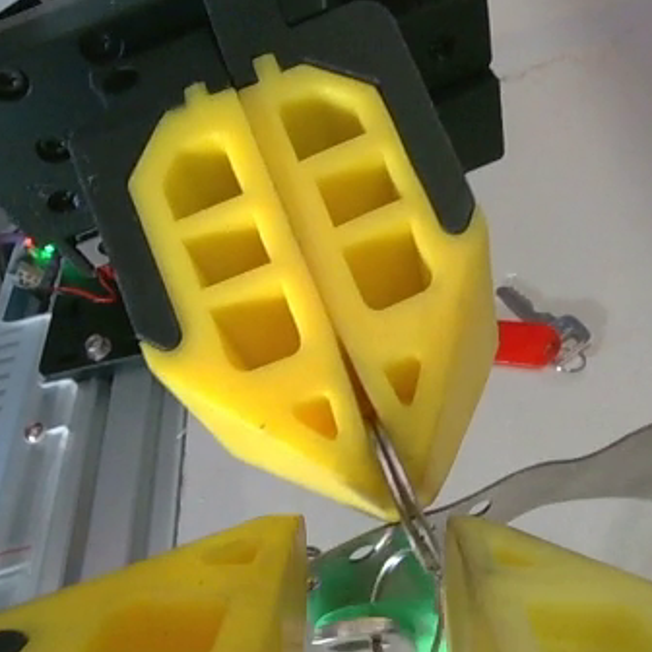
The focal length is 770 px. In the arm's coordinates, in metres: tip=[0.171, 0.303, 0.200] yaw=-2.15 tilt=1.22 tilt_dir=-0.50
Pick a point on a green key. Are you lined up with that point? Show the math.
Green key: at (379, 618)
Going straight down, the gripper lands at: (411, 619)
Offset right in the image ≈ -0.004 m
Offset up in the image ≈ 0.001 m
Image right, in the arm's axes = (cos(yaw), sin(yaw)) = (cos(-2.15), sin(-2.15)) = (-0.547, -0.837)
Image up, in the arm's axes = (-sin(yaw), cos(yaw)) = (0.837, -0.547)
Move = offset right * image right + offset up * image up = -0.004 * (-0.547, -0.837) + 0.001 * (0.837, -0.547) = (0.003, 0.003) m
New position = tip + move = (0.171, 0.303) + (0.003, 0.003) = (0.174, 0.306) m
Distance to move = sqrt(0.003^2 + 0.003^2) = 0.004 m
Lined up (within 0.02 m)? 0.004 < 0.02, so yes
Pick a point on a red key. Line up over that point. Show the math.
Red key: at (522, 344)
Going straight down, the gripper lands at: (411, 619)
Offset right in the image ≈ 0.027 m
Offset up in the image ≈ 0.167 m
Image right, in the arm's axes = (cos(yaw), sin(yaw)) = (cos(-2.15), sin(-2.15)) = (-0.547, -0.837)
Image up, in the arm's axes = (-sin(yaw), cos(yaw)) = (0.837, -0.547)
Move = offset right * image right + offset up * image up = 0.027 * (-0.547, -0.837) + 0.167 * (0.837, -0.547) = (0.125, -0.114) m
New position = tip + move = (0.171, 0.303) + (0.125, -0.114) = (0.296, 0.189) m
Distance to move = sqrt(0.125^2 + (-0.114)^2) = 0.169 m
Lined up before moving (within 0.02 m)? 0.169 >= 0.02, so no
